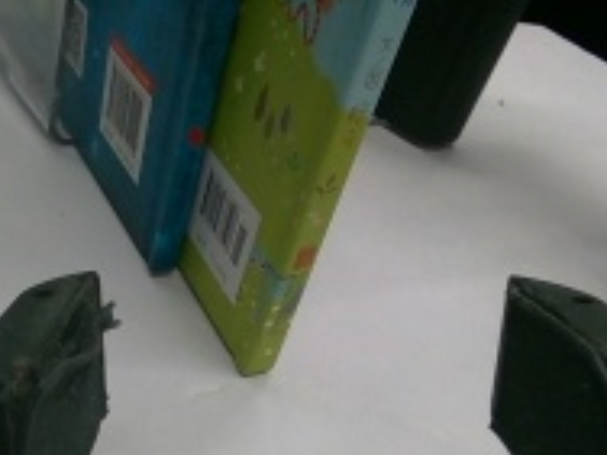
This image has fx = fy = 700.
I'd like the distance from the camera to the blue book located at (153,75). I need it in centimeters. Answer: 20.3
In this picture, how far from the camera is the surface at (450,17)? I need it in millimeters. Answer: 349
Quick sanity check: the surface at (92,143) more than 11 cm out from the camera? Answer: Yep
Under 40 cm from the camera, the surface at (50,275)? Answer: Yep
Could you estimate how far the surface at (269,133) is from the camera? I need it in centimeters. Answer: 17.4
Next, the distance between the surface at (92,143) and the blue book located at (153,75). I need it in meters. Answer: 0.059
